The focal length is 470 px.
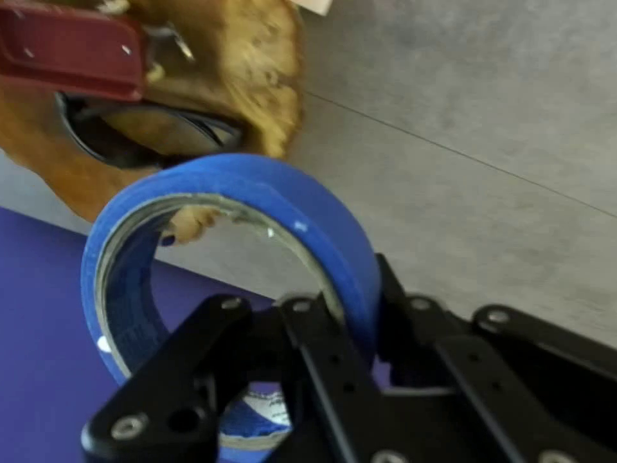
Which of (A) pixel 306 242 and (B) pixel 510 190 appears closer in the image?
(A) pixel 306 242

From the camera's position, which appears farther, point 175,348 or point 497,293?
point 497,293

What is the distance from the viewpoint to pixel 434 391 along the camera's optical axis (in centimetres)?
9.9

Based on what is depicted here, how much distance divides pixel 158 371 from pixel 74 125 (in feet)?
0.933

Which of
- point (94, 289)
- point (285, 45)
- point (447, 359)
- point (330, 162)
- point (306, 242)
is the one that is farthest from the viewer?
point (330, 162)

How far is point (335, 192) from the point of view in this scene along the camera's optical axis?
397mm

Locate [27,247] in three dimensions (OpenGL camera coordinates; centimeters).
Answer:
(-28.3, -1.7, -45.7)

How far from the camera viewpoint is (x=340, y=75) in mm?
328

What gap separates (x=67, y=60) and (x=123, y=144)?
7.6 cm

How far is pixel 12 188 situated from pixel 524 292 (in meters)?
0.491

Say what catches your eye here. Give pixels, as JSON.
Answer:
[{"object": "blue masking tape", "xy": [219, 172]}]

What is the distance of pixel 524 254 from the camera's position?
420 mm

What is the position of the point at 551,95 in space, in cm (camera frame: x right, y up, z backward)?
(15.9, 9.0, -32.5)

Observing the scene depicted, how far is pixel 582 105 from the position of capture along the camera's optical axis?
32.7cm

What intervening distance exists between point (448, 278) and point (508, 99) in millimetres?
179

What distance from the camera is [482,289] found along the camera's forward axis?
453mm

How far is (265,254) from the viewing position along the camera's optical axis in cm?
45.4

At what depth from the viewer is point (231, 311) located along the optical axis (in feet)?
0.390
